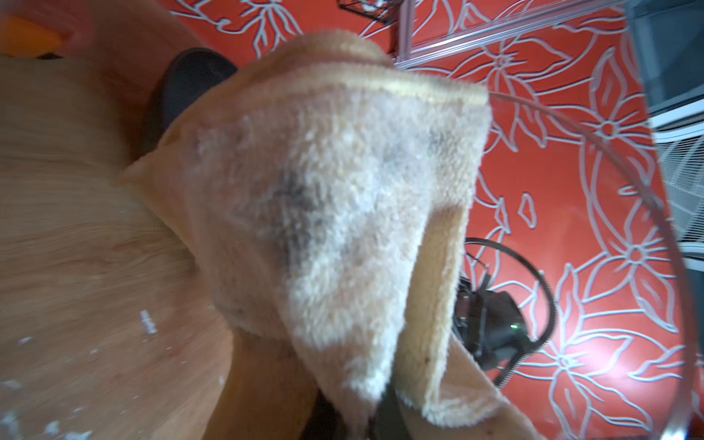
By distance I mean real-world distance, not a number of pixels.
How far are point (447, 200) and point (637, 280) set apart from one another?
807 mm

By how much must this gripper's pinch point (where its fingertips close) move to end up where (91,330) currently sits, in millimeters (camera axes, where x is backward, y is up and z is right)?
(-124, -48, -237)

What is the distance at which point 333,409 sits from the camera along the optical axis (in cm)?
6.1

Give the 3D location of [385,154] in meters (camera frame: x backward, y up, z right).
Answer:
(-0.062, 0.014, 0.007)

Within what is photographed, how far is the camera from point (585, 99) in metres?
0.597

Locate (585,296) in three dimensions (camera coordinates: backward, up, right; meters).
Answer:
(-0.585, -0.188, 0.545)

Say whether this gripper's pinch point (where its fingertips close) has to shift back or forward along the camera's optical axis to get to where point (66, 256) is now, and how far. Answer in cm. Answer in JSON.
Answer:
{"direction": "forward", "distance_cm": 11.8}

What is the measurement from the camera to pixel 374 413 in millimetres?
60

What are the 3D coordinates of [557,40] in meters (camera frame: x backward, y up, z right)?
(-0.612, 0.404, 0.503)

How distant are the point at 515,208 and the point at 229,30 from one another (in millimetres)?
736

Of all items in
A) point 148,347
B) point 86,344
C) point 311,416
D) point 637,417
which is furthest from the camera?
point 637,417

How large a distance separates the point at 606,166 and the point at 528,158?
0.172m

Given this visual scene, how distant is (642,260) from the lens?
565 mm

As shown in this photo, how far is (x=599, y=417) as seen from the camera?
0.577m

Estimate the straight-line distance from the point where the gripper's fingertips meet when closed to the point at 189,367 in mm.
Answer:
321

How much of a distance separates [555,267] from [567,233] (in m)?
0.083

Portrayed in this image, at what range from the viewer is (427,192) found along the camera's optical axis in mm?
71

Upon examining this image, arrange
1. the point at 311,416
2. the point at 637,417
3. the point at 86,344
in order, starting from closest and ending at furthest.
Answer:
the point at 311,416, the point at 86,344, the point at 637,417

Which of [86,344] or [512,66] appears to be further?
[512,66]

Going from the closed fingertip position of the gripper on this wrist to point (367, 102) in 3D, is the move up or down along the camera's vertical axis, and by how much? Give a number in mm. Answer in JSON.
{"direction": "up", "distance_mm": 75}

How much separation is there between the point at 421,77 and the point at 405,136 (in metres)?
0.016

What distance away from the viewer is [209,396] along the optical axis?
1.058ft

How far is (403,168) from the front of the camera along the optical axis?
0.216 ft

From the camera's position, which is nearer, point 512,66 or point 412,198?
point 412,198

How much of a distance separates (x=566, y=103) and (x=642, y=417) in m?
0.706

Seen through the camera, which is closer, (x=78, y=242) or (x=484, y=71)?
(x=78, y=242)

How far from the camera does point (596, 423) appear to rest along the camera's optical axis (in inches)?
22.77
